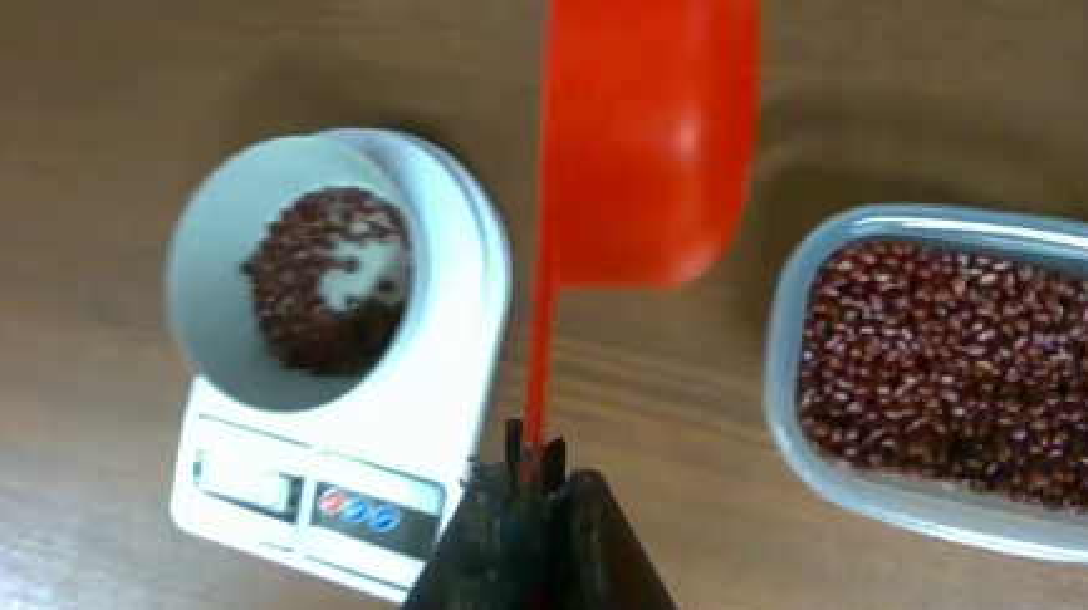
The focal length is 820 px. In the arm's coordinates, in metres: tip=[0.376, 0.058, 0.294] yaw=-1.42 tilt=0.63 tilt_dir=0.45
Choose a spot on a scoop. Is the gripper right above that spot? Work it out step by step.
Scoop: at (652, 61)
Going straight down, the gripper lands at: (691, 392)
Error right in the image ≈ 0.013 m, after correcting for the viewing angle (in raw pixels, the point is left of the landing spot)
Error up in the image ≈ 0.053 m
Image right, in the arm's axes = (cos(yaw), sin(yaw)) = (cos(-1.42), sin(-1.42)) = (0.150, -0.989)
Image up, in the arm's axes = (-sin(yaw), cos(yaw)) = (0.989, 0.150)
Move = error right × image right + error up × image up = 0.013 × (0.150, -0.989) + 0.053 × (0.989, 0.150) = (0.054, -0.005) m
Target = tip + move = (0.376, 0.058) + (0.054, -0.005) = (0.430, 0.053) m
Distance to move = √(0.054² + (-0.005)²) = 0.054 m
Lined up (within 0.02 m)? 0.054 ≥ 0.02, so no
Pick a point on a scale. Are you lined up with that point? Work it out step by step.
Scale: at (317, 485)
Going straight down, the gripper lands at: (691, 392)
Error right in the image ≈ -0.183 m
Error up in the image ≈ -0.047 m
Image right, in the arm's axes = (cos(yaw), sin(yaw)) = (cos(-1.42), sin(-1.42)) = (0.150, -0.989)
Image up, in the arm's axes = (-sin(yaw), cos(yaw)) = (0.989, 0.150)
Move = error right × image right + error up × image up = -0.183 × (0.150, -0.989) + (-0.047) × (0.989, 0.150) = (-0.074, 0.174) m
Target = tip + move = (0.376, 0.058) + (-0.074, 0.174) = (0.302, 0.232) m
Distance to move = √((-0.074)² + 0.174²) = 0.189 m
Lined up (within 0.02 m)? 0.189 ≥ 0.02, so no
